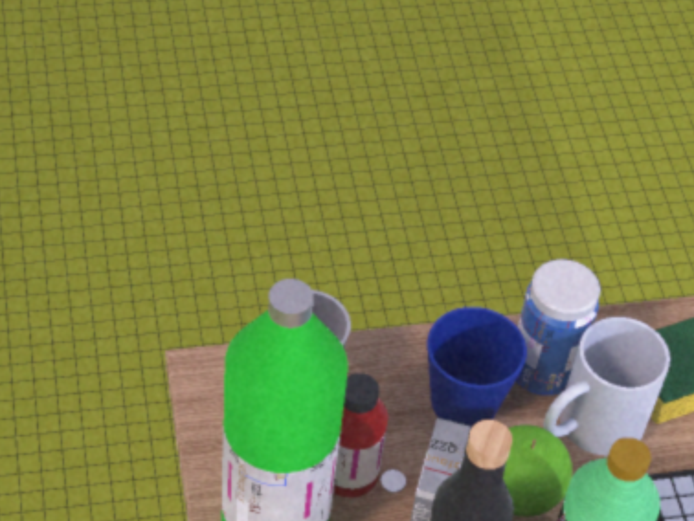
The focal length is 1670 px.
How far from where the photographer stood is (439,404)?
1.427m

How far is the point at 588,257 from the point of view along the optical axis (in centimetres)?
253.9

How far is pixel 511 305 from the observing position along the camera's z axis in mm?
2471

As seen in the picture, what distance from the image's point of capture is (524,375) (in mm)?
1457

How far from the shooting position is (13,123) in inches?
103.53

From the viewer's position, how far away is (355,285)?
8.117 ft

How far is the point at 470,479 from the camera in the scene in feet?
3.890

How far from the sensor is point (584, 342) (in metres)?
1.400

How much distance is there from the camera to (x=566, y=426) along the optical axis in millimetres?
1420
